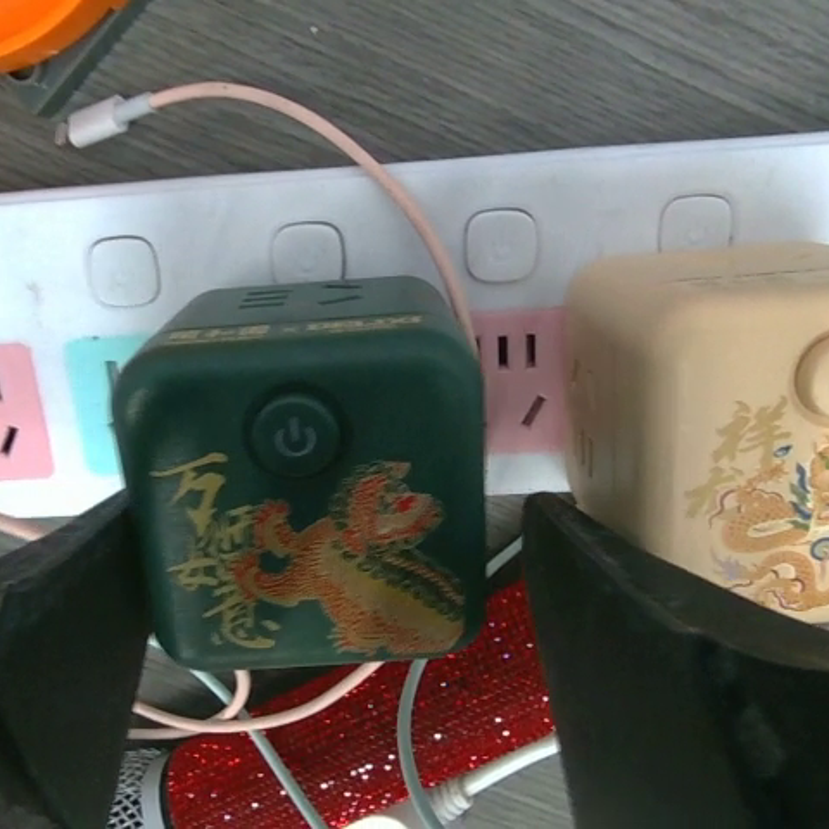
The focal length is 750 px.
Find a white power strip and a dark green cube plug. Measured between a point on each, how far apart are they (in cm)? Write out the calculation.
White power strip: pixel (18, 272), depth ≈ 16.8 cm
Dark green cube plug: pixel (297, 401), depth ≈ 10.9 cm
Difference across the image ≈ 7.5 cm
Depth difference = 16.8 - 10.9 = 5.9 cm
Total distance = sqrt(difference across the image^2 + depth difference^2) = sqrt(7.5^2 + 5.9^2) = 9.5 cm
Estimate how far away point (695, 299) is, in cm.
11.0
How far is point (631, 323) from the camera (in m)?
0.120
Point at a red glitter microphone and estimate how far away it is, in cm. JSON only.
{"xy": [480, 717], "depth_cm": 19.4}
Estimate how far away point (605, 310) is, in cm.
13.3
